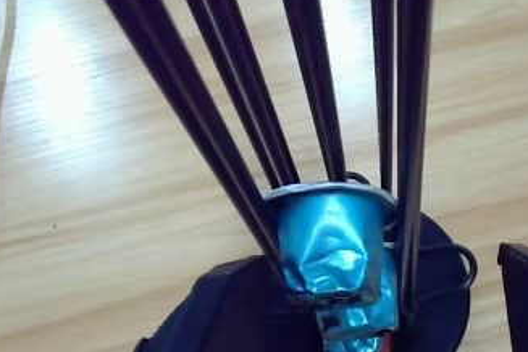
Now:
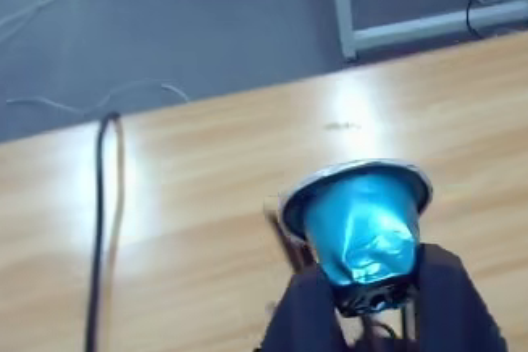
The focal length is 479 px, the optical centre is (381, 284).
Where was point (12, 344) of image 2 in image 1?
out of view
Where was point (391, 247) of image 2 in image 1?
moved
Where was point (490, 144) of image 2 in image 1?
out of view
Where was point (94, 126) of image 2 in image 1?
out of view
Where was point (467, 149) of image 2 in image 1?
out of view
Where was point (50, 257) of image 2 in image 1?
out of view
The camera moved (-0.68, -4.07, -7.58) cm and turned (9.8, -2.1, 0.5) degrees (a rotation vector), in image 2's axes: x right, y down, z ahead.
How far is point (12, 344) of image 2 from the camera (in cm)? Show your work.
Same point in image 1: out of view, so can't triangulate
Depth by eye ~ 36.0 cm
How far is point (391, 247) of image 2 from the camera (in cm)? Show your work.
Same point in image 1: it moved, so can't triangulate
Depth by eye ~ 10.1 cm
